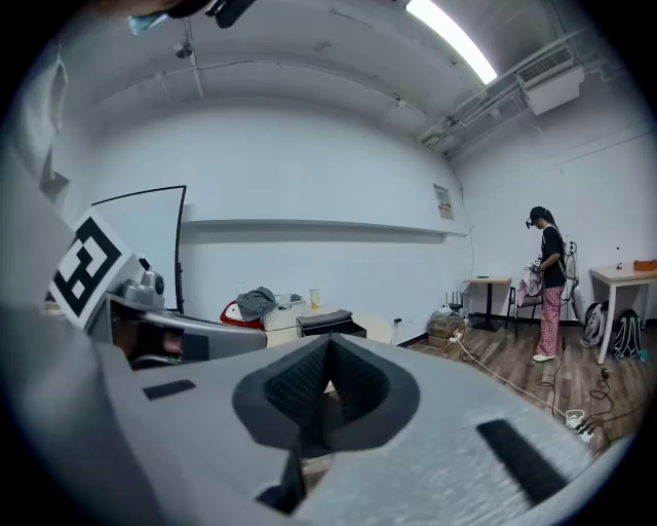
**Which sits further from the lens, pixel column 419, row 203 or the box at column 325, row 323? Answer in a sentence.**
I'd go with pixel column 419, row 203.

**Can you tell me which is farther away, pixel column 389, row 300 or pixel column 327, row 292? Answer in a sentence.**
Pixel column 389, row 300 is the more distant one.

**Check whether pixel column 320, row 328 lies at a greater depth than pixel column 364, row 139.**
no

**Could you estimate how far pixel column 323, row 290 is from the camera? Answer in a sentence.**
It's about 4.6 ft away.

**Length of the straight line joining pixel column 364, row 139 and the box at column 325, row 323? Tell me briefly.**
roughly 6.7 ft

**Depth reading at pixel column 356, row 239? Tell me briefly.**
Close to 5.1 ft.

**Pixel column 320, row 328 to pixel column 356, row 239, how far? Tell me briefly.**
About 3.6 ft apart.

